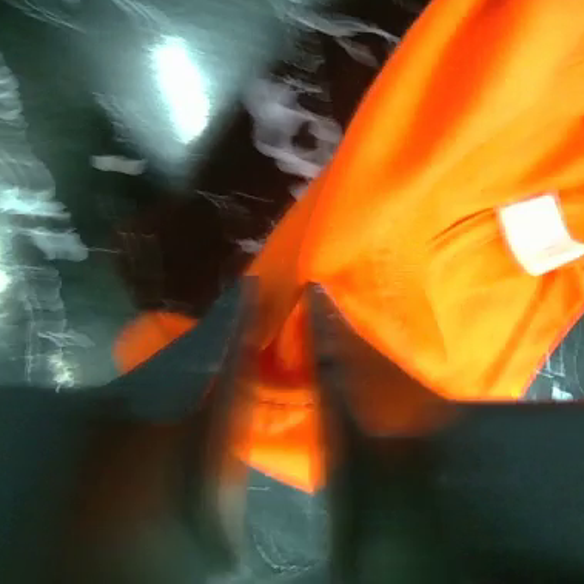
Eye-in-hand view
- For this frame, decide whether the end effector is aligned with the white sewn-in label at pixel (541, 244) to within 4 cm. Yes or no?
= No
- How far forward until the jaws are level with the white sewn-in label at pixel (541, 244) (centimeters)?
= 4.5
